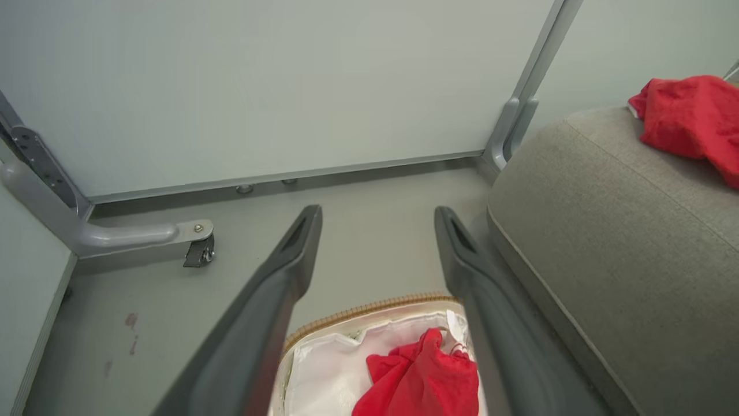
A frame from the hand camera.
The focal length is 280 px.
What is the true 3D distance from the point at 332,203 to the point at 188,283 (millimeters)? A rough figure will do. Answer: 337 mm
Is the point at 363,130 or is the point at 188,283 the farther one from the camera? Answer: The point at 363,130
Please report the distance between the lens and the point at 660,288. I need it in millimeters. A rough figure will do. Answer: 307 mm
Which has the larger distance to the camera, the point at 534,335 or the point at 120,73? Answer: The point at 120,73
Give me the depth of the point at 289,107. I need it in millimeters. A rough figure will do. Answer: 530 mm
Depth to the point at 332,203, please. I need it in millimeters. A rough figure will do. Answer: 692 mm
Please determine how far apart the point at 120,73 and the point at 363,130 are. I need it in millimeters. A rough figure will do. Answer: 424 mm
